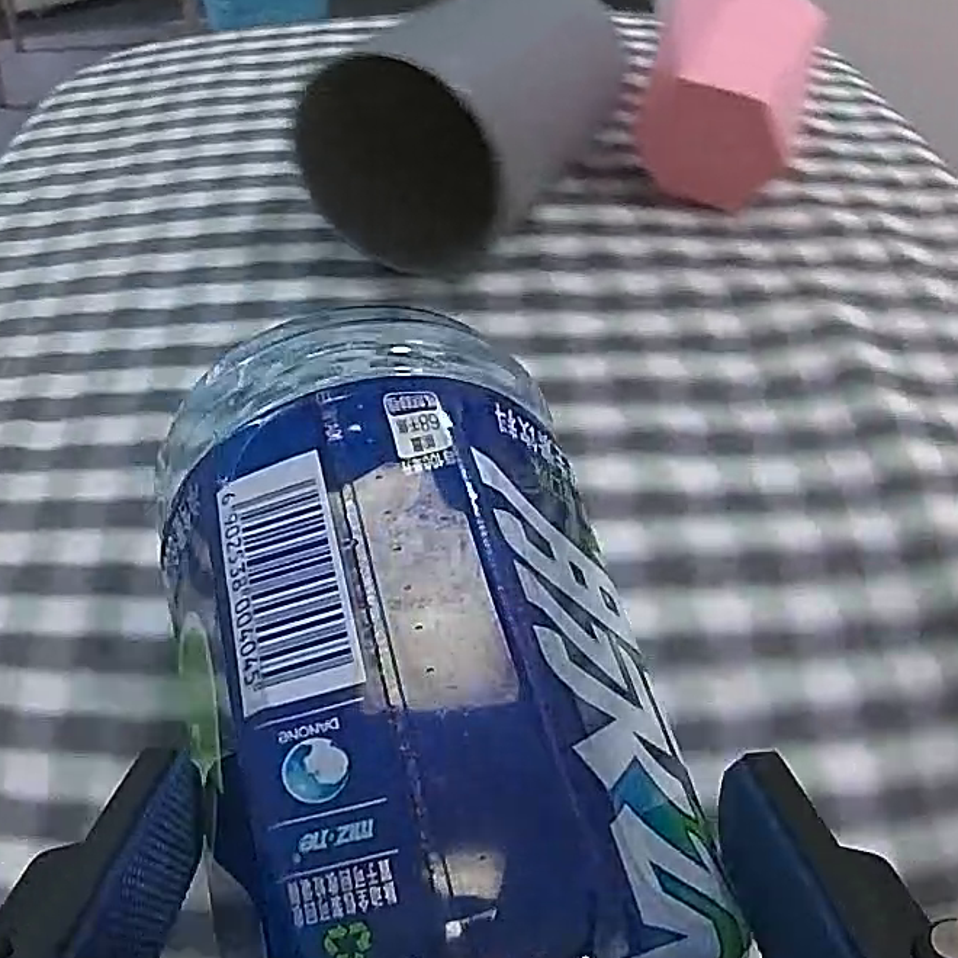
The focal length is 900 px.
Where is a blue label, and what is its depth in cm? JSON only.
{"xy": [436, 732], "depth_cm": 9.4}
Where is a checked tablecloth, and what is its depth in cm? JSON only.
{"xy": [929, 485], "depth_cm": 19.2}
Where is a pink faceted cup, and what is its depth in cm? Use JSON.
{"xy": [726, 86], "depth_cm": 23.7}
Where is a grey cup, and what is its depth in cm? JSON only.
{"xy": [450, 144], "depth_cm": 27.1}
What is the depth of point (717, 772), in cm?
15.5
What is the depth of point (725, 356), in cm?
22.5
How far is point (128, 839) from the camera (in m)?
0.09
